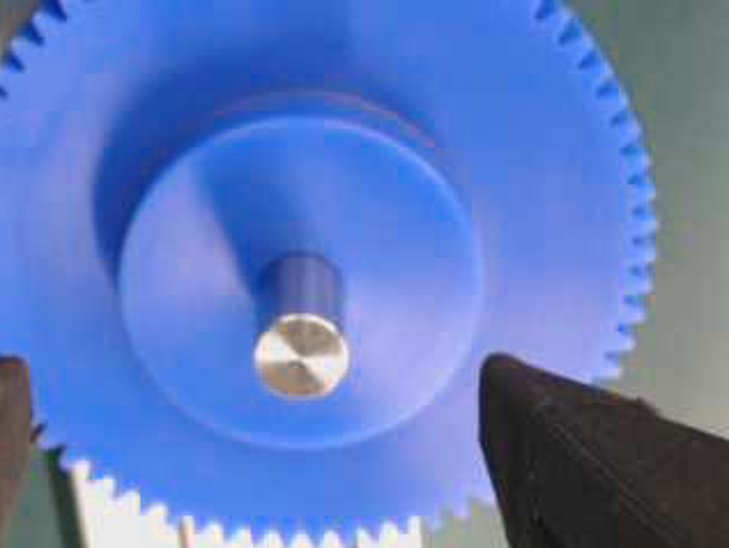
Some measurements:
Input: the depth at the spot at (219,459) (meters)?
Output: The depth is 0.22 meters.
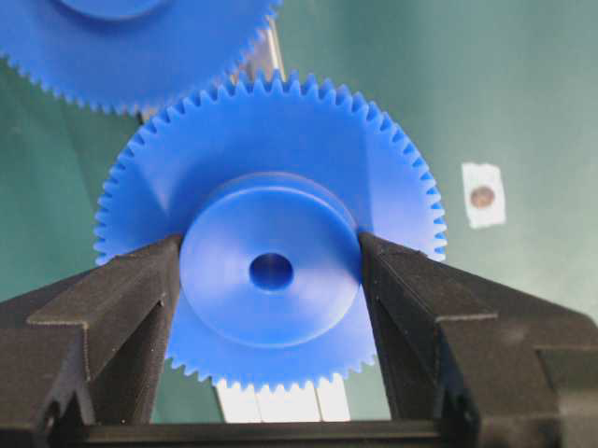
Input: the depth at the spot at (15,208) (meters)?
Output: The depth is 0.29 meters.
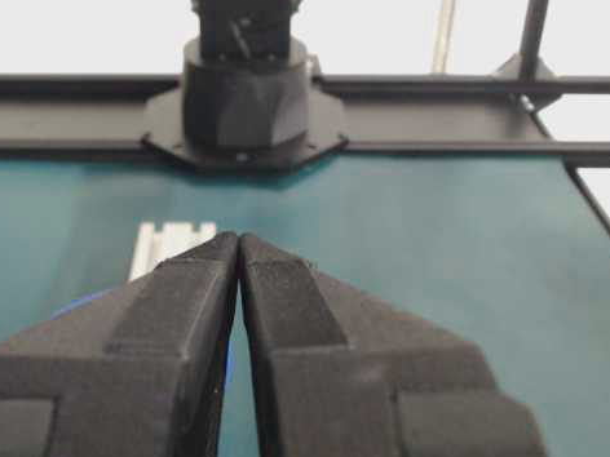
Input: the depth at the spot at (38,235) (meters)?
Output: The depth is 0.68 meters.
